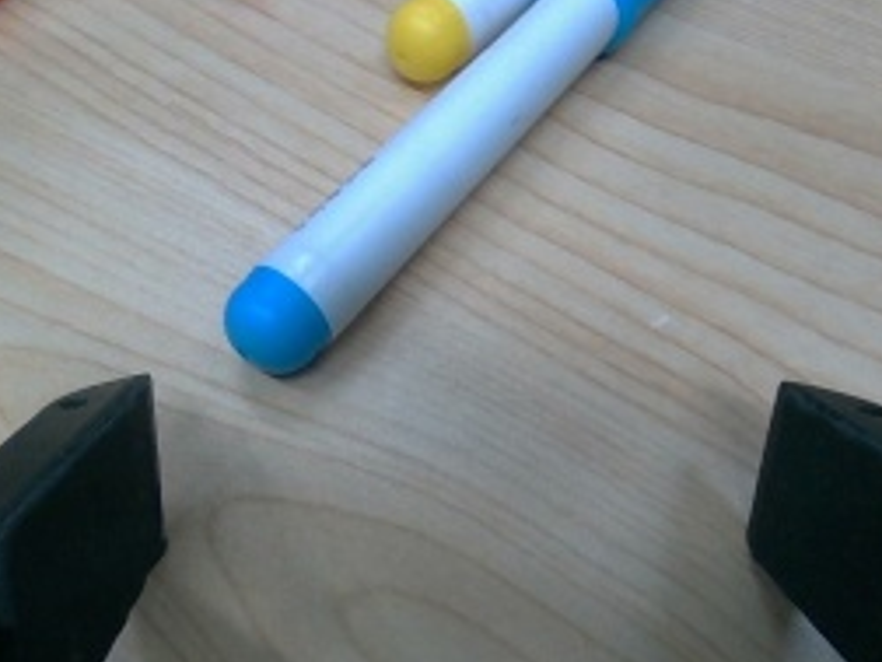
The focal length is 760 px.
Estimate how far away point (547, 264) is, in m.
0.123
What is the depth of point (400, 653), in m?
0.095
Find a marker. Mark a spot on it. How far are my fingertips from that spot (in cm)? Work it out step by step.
Where the fingertips would meet: pixel (440, 432), depth: about 11.2 cm
Marker: pixel (313, 285), depth: about 10.5 cm
Ahead = object depth - fingertip depth = 10.5 - 11.2 = -0.7 cm
Right of the fingertips: about -1.8 cm
Down from the fingertips: about -2.1 cm
Distance = sqrt(ahead^2 + right^2 + down^2) = sqrt((-0.7)^2 + (-1.8)^2 + (-2.1)^2) = 2.9 cm
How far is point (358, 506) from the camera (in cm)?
10.4
